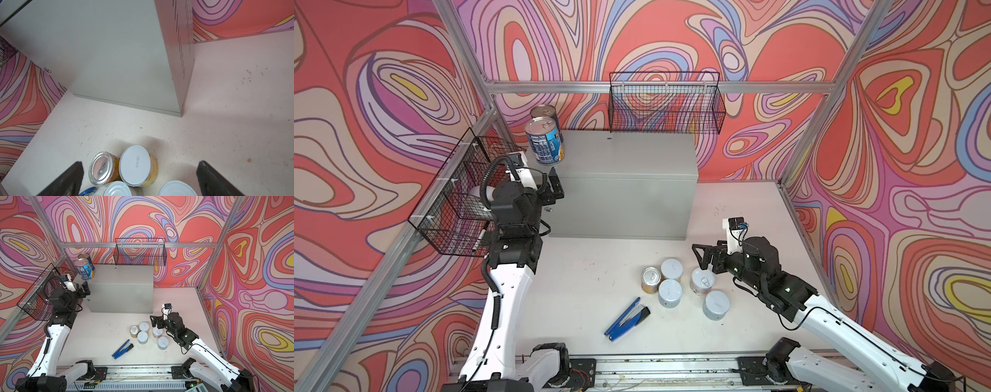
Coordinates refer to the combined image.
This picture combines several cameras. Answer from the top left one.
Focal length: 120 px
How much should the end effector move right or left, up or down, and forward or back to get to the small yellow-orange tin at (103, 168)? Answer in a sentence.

The hand-frame displacement from the fingertips to the small yellow-orange tin at (103, 168) is 7.7 centimetres to the left, 16.0 centimetres down and 11.1 centimetres forward.

